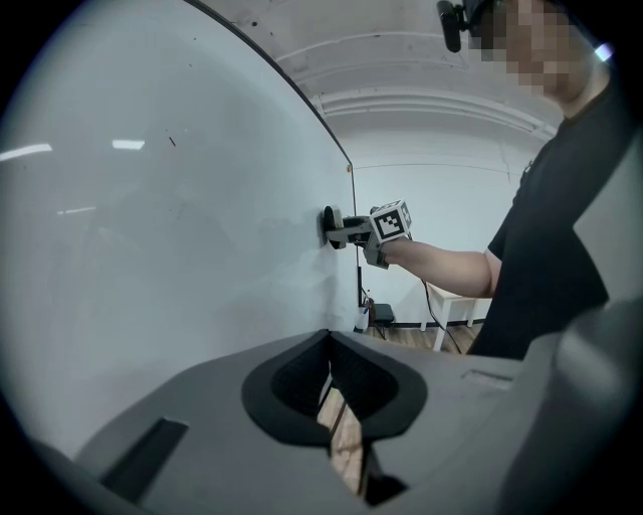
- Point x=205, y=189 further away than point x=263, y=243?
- no
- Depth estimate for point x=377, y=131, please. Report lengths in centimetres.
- 162.7 cm
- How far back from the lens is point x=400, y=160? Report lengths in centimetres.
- 160.6 cm
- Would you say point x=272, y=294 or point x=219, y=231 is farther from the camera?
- point x=272, y=294
